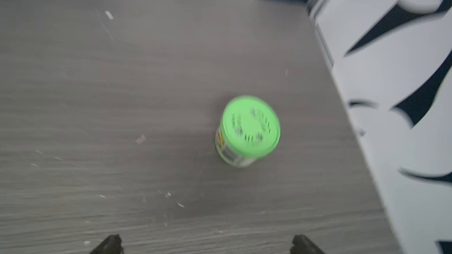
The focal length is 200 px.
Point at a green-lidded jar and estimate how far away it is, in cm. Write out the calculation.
Location: (248, 129)
Edge pixels: (219, 122), (277, 143)
Apparent size = sqrt((277 - 219)^2 + (143 - 122)^2) = 62 px
True size ≈ 7.2 cm
Depth = focal length * true size / apparent size = 200 * 7.2 / 62 = 23.2 cm
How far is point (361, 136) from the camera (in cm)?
34.1
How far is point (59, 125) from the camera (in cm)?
24.3
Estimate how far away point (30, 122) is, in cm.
23.9
